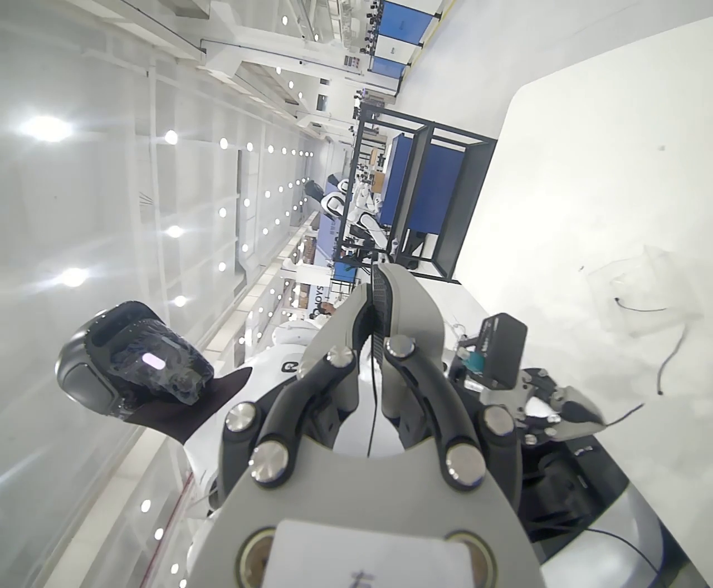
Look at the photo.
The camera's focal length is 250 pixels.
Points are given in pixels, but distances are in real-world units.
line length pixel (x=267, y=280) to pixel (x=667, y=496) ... 221 inches
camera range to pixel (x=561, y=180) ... 21 inches
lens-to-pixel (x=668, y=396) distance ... 12 inches
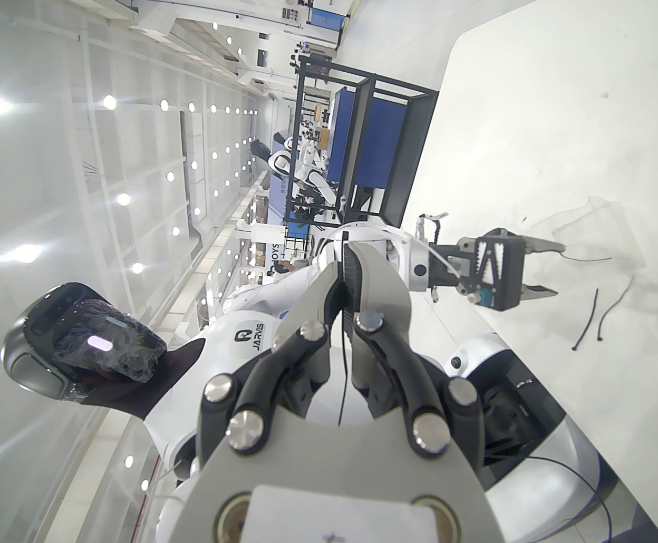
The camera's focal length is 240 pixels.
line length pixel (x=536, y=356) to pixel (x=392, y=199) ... 54 inches
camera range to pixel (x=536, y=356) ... 14 inches
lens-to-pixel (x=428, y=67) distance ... 72 inches
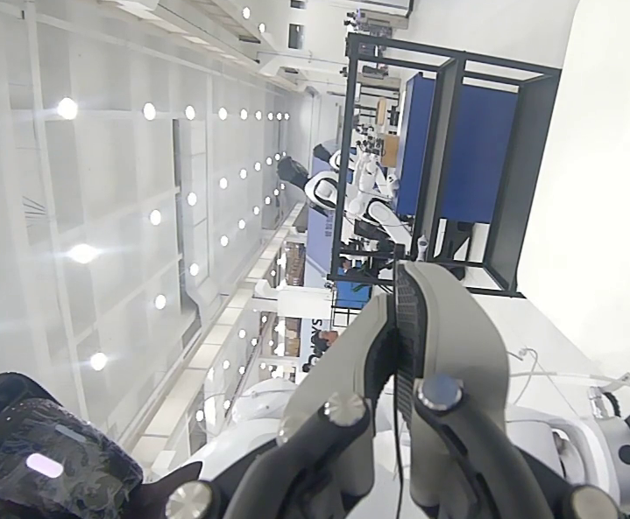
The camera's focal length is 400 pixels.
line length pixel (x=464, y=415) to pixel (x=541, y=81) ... 66 inches
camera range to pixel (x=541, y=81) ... 54 inches
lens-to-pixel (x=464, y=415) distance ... 3 inches
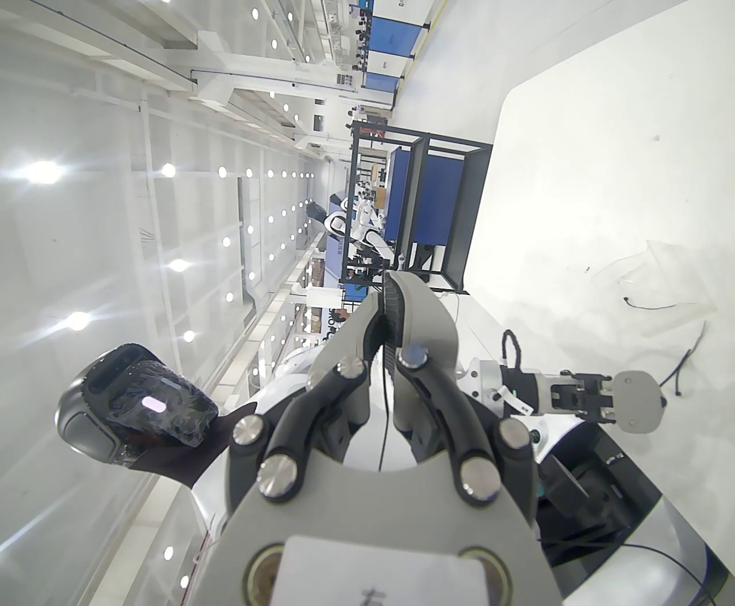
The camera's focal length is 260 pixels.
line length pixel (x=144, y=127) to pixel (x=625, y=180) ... 170 inches
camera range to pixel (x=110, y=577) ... 100 inches
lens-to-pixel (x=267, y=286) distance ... 214 inches
